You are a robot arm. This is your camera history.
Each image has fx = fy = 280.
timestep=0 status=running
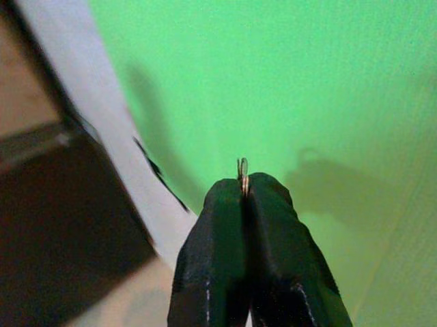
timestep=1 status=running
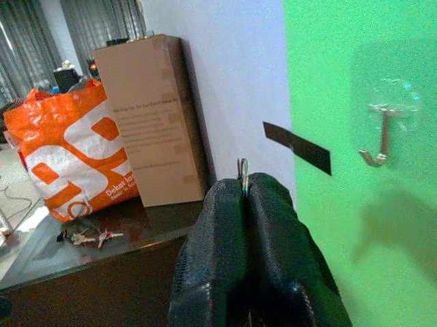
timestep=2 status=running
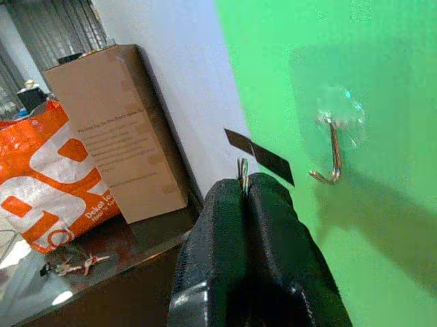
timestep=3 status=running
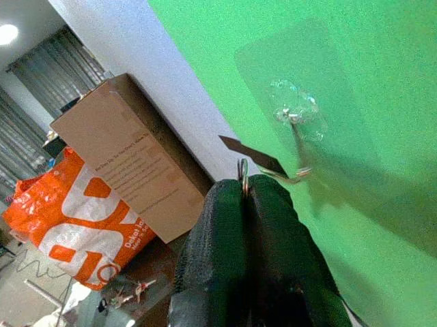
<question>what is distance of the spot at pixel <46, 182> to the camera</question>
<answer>~63.3 cm.</answer>
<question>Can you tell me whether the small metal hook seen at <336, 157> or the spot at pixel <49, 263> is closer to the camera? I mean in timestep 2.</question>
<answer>The small metal hook seen at <336, 157>.</answer>
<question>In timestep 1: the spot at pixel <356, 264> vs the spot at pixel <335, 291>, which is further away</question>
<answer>The spot at pixel <356, 264>.</answer>
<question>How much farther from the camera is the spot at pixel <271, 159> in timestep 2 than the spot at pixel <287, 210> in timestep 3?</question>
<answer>11.2 cm.</answer>
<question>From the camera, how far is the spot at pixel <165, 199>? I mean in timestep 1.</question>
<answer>~67.7 cm.</answer>
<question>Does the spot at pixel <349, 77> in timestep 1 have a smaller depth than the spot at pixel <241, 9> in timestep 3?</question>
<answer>Nope.</answer>
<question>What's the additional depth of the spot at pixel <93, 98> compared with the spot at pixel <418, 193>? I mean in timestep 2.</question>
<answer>~46.8 cm.</answer>
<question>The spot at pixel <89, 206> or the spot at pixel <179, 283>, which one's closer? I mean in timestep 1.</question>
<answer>The spot at pixel <179, 283>.</answer>
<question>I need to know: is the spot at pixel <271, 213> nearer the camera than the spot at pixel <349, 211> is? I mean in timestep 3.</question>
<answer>Yep.</answer>
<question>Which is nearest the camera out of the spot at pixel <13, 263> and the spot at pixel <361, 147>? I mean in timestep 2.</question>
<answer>The spot at pixel <361, 147>.</answer>
